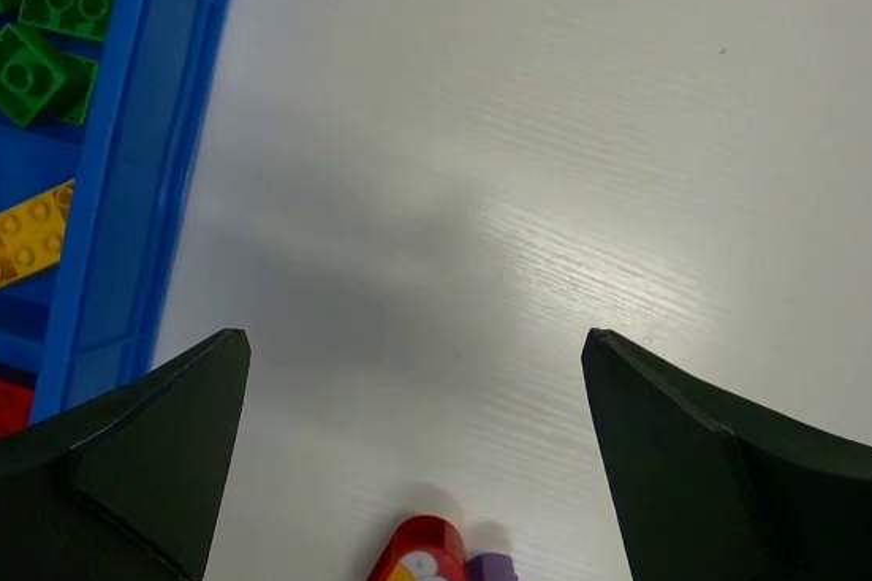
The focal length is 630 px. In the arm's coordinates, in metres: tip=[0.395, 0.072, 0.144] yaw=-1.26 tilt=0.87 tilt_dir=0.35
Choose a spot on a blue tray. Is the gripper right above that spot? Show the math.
Blue tray: at (78, 323)
Going straight down, the gripper lands at: (432, 300)
Offset right in the image ≈ -0.130 m
Offset up in the image ≈ -0.003 m
Image right, in the arm's axes = (cos(yaw), sin(yaw)) = (cos(-1.26), sin(-1.26)) = (0.306, -0.952)
Image up, in the arm's axes = (-sin(yaw), cos(yaw)) = (0.952, 0.306)
Move = offset right × image right + offset up × image up = -0.130 × (0.306, -0.952) + (-0.003) × (0.952, 0.306) = (-0.043, 0.123) m
Goal = tip + move = (0.395, 0.072) + (-0.043, 0.123) = (0.352, 0.195) m
Distance to move = √((-0.043)² + 0.123²) = 0.130 m
Lined up (within 0.02 m)? 0.130 ≥ 0.02, so no
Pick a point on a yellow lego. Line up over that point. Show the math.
Yellow lego: at (19, 243)
Going straight down, the gripper lands at: (432, 300)
Offset right in the image ≈ -0.191 m
Offset up in the image ≈ 0.029 m
Image right, in the arm's axes = (cos(yaw), sin(yaw)) = (cos(-1.26), sin(-1.26)) = (0.306, -0.952)
Image up, in the arm's axes = (-sin(yaw), cos(yaw)) = (0.952, 0.306)
Move = offset right × image right + offset up × image up = -0.191 × (0.306, -0.952) + 0.029 × (0.952, 0.306) = (-0.031, 0.191) m
Goal = tip + move = (0.395, 0.072) + (-0.031, 0.191) = (0.364, 0.263) m
Distance to move = √((-0.031)² + 0.191²) = 0.193 m
Already lined up (within 0.02 m)? 0.193 ≥ 0.02, so no
